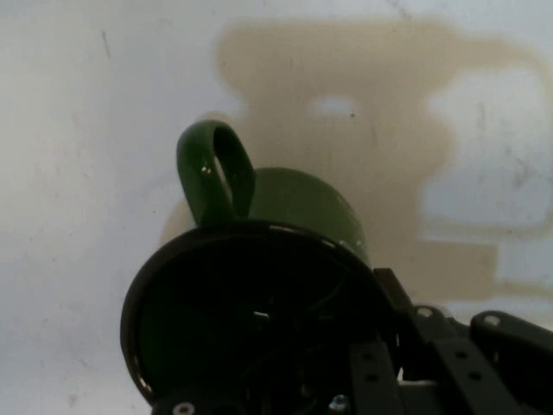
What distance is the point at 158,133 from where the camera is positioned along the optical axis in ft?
0.746

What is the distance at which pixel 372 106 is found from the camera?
214 mm

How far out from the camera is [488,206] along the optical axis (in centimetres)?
22.5

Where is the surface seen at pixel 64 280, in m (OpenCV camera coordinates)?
(-0.104, 0.036, 0.259)

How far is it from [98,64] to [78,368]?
6.26 inches

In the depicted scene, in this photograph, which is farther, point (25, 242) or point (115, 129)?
point (25, 242)

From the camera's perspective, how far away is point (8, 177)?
24.2 centimetres

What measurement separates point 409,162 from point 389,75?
3.8cm

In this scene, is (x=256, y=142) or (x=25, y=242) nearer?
(x=256, y=142)

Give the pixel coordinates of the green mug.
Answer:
(293, 202)

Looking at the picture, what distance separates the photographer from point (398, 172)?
22.3cm

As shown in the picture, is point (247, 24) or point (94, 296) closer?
point (247, 24)

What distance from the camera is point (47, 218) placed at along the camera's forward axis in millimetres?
247

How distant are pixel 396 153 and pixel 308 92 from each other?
45 millimetres

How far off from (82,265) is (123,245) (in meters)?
0.025

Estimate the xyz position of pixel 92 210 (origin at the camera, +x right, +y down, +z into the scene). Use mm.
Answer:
(-85, 2, 244)

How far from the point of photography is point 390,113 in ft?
0.704

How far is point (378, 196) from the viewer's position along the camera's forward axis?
0.747ft
